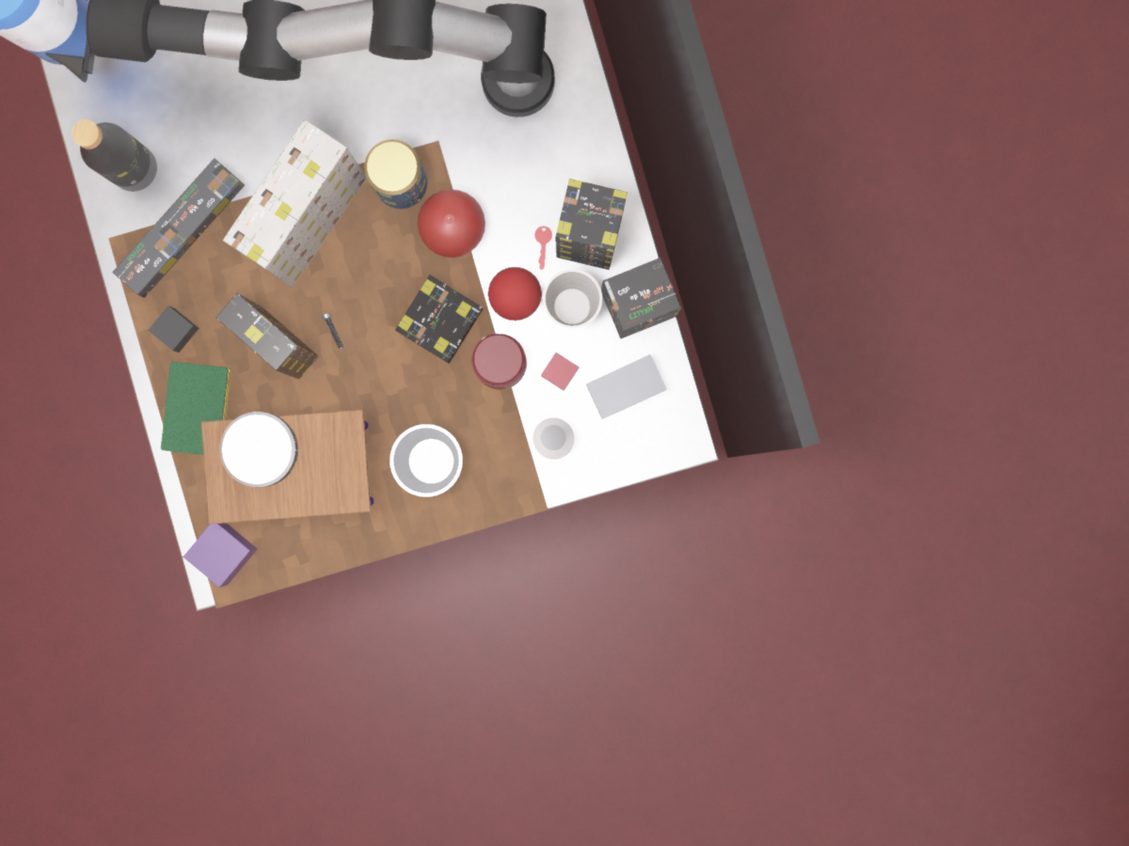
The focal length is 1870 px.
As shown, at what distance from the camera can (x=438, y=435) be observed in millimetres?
2258

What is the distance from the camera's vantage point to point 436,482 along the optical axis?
2.294 m

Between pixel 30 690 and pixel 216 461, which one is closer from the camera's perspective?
pixel 216 461

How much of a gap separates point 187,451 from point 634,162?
103.7 centimetres

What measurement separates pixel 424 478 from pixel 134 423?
87.6 centimetres

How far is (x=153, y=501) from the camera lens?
2995 millimetres

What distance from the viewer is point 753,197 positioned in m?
3.009

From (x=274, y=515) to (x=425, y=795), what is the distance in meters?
0.989

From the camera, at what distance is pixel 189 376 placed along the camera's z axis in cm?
228.0

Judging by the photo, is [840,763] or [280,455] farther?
[840,763]

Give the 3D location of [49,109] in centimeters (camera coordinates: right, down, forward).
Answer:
(-83.2, -50.7, 301.4)

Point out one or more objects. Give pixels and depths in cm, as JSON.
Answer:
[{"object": "jar", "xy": [499, 361], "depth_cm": 221.0}, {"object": "box", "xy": [640, 298], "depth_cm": 217.9}]

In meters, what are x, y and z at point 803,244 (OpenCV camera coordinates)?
(0.384, -0.287, 3.007)

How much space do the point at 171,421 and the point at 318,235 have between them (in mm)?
290

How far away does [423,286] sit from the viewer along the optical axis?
227.8cm

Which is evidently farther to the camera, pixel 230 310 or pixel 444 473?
pixel 444 473

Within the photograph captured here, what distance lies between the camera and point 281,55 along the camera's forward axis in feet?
6.756

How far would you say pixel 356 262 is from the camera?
90.92 inches
